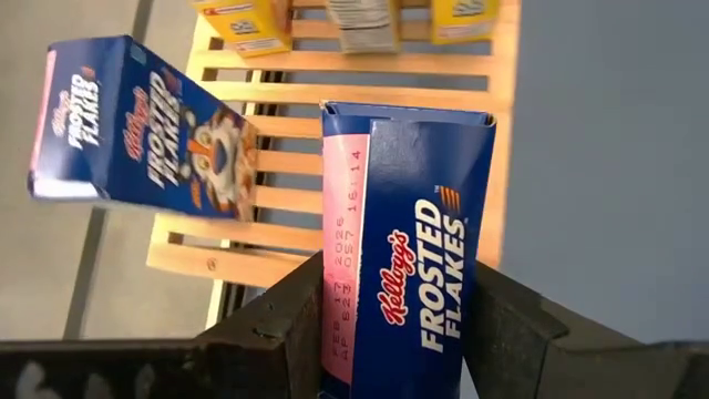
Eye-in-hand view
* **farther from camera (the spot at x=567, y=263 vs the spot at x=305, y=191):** the spot at x=567, y=263
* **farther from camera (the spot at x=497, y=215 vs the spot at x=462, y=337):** the spot at x=497, y=215
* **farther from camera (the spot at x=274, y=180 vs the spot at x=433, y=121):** the spot at x=274, y=180
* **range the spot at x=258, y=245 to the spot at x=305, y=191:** 0.054 meters
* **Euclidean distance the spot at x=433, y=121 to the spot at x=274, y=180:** 0.216 meters
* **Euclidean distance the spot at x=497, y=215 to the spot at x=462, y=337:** 0.168 meters
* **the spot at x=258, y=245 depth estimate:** 0.267 meters
